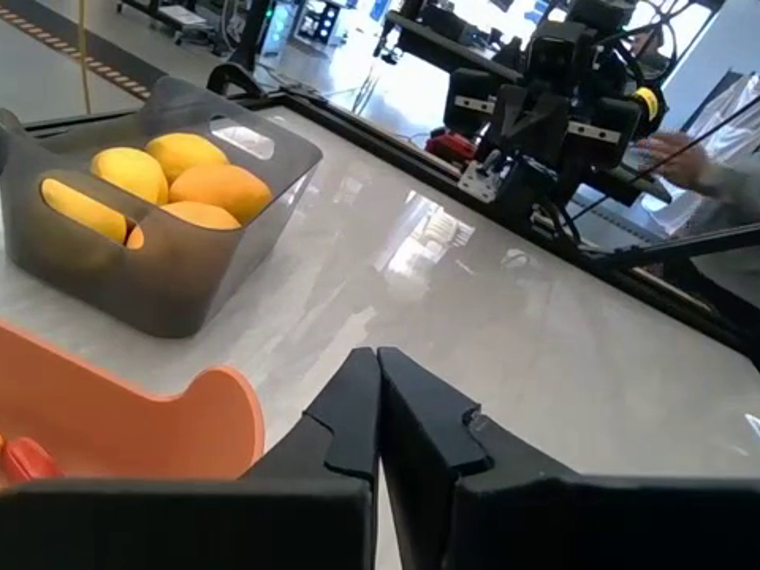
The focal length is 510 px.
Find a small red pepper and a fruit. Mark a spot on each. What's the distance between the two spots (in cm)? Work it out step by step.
Small red pepper: at (27, 461), depth ≈ 19.0 cm
Fruit: at (125, 167), depth ≈ 32.4 cm
Offset in the image plane ≈ 14.3 cm
Depth offset = 32.4 − 19.0 = 13.4 cm
Distance = √(offset in the image plane² + depth offset²) = √(14.3² + 13.4²) = 19.6 cm
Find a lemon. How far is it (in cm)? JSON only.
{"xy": [182, 151], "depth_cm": 38.2}
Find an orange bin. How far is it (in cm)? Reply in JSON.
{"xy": [119, 433], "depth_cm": 19.5}
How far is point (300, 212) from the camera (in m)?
0.484
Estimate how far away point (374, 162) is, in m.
0.696
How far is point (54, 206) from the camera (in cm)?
25.5
